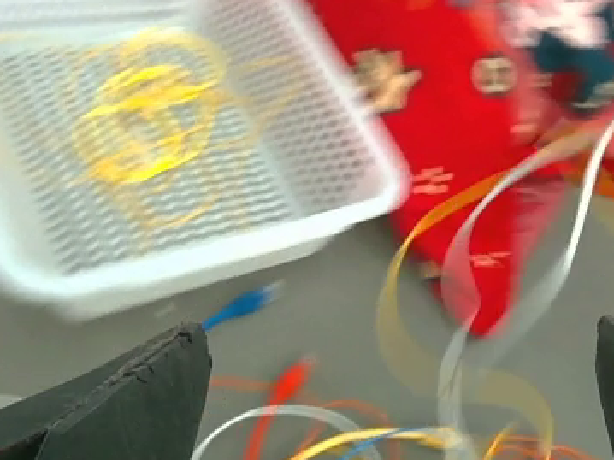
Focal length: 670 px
In three-dimensional space, how far apart are point [356, 296] and point [414, 368] in centimeters? Format: JSON

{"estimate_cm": 7.3}

What's the z-distance of point [50, 363] from the camera in centimeters? Format: JSON

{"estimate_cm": 44.7}

40 cm — is point [79, 125] closer than that to the camera? Format: JSON

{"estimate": false}

For this image, determine the depth of point [356, 296]. (Unit: centimeters) Format: JSON

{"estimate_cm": 52.9}

Depth reading at point [443, 414] in centimeters? Format: JSON

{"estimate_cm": 48.3}

Using depth, how far is point [443, 414] from point [79, 125] in centimeters? Format: JSON

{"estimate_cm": 36.5}

How far is point [64, 269] from me, looking through this camera in centimeters? Format: JSON

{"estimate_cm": 48.4}

